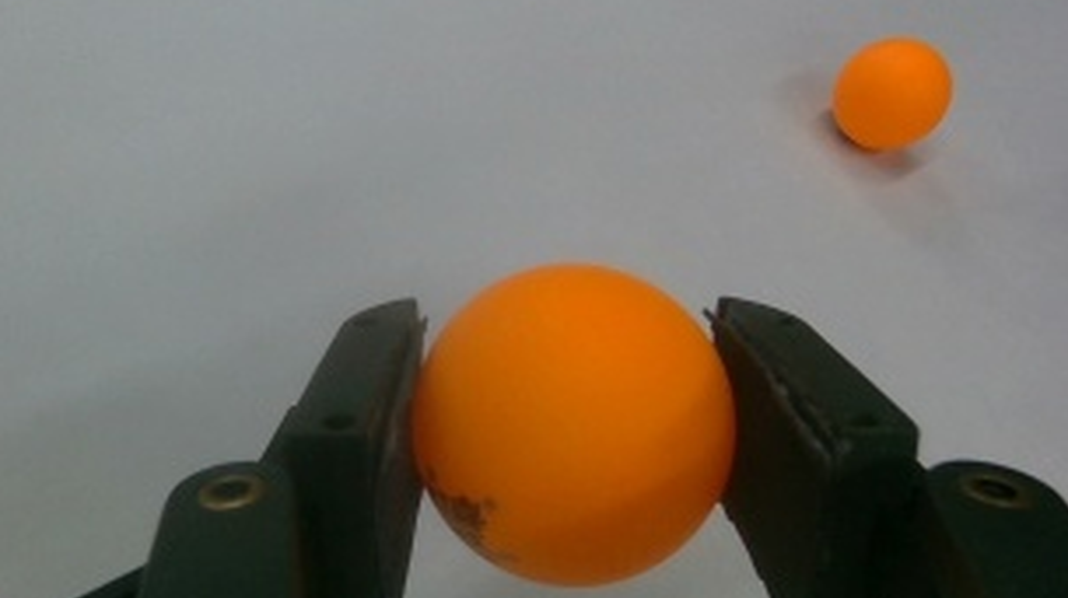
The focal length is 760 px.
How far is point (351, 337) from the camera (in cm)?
9.1
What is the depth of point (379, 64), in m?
0.262
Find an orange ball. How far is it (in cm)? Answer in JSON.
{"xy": [572, 414], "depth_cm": 7.6}
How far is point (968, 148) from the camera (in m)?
0.308
